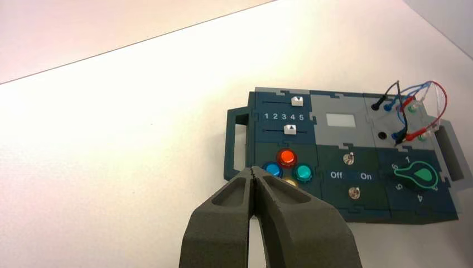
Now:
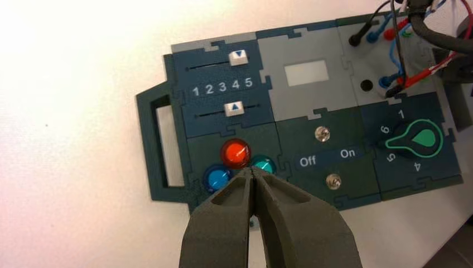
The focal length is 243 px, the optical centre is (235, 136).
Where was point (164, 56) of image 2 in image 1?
[249, 92]
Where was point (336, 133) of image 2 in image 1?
[358, 161]
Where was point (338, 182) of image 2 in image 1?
[358, 195]
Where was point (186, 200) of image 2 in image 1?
hidden
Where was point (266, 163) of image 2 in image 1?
[306, 169]
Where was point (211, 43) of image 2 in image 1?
[280, 91]
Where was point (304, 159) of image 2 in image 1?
[333, 173]
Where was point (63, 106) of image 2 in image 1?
[166, 115]
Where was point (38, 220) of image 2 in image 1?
[125, 186]
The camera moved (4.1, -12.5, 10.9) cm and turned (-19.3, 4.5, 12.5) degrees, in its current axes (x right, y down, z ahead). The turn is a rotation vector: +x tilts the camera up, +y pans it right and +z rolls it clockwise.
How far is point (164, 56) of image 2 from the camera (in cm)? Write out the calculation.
Same point in image 1: (249, 92)
Lens distortion: small
Corrected for the turn = (249, 92) rotated by (19.3, -4.5, -12.5) degrees = (210, -1)
Shift in y = -1 − 56 = -57 px
Pixels from centre = -1 − 136 = -137 px
Depth = (focal length × move down − pixels from centre × move ahead) ÷ shift = (243 × (-12.5) − (-137) × 10.9) ÷ (-57) = (-3037.5 − (-1493.3)) ÷ (-57) = -1544.2 ÷ (-57) = 27.1 cm
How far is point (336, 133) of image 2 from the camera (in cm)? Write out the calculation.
Same point in image 1: (358, 161)
Lens distortion: small
Corrected for the turn = (358, 161) rotated by (19.3, -4.5, -12.5) degrees = (333, 53)
Shift in y = 53 − 133 = -80 px
Pixels from centre = 53 − 136 = -83 px
Depth = (focal length × move down − pixels from centre × move ahead) ÷ shift = (243 × (-12.5) − (-83) × 10.9) ÷ (-80) = (-3037.5 − (-904.7)) ÷ (-80) = -2132.8 ÷ (-80) = 26.7 cm
